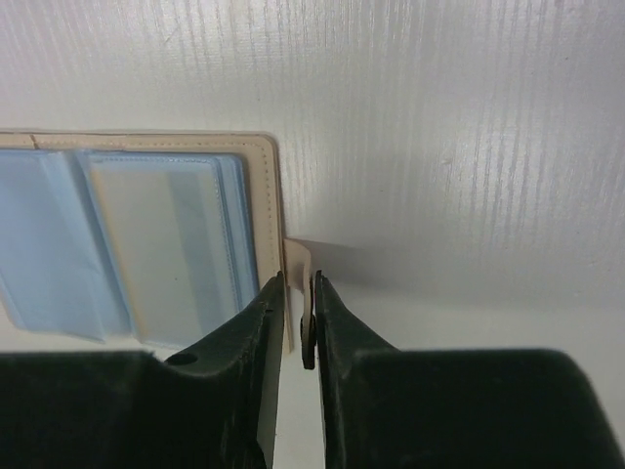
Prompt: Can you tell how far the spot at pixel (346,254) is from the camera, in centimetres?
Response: approximately 15.1 centimetres

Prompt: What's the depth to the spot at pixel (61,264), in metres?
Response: approximately 0.183 metres

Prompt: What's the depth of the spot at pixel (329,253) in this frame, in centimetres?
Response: approximately 15.2 centimetres

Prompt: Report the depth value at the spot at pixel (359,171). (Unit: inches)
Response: approximately 5.3 inches

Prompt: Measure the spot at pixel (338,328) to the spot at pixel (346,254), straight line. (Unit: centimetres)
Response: approximately 5.9 centimetres

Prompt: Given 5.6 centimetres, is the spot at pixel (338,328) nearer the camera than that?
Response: nope

